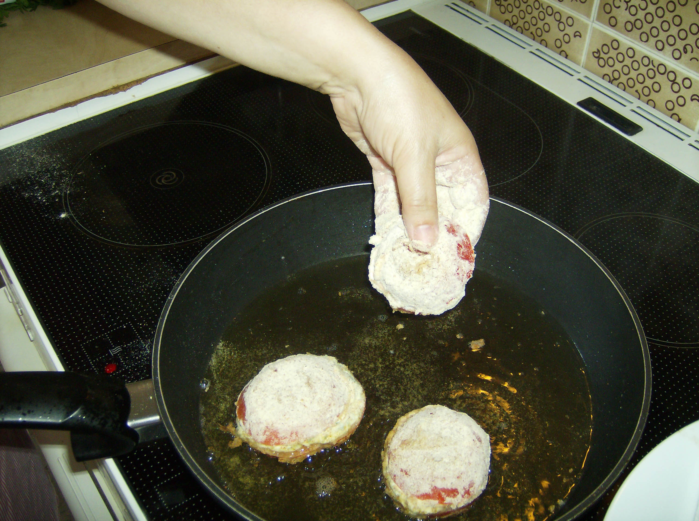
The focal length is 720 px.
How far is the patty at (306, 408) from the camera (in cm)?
45.4
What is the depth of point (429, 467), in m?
0.411
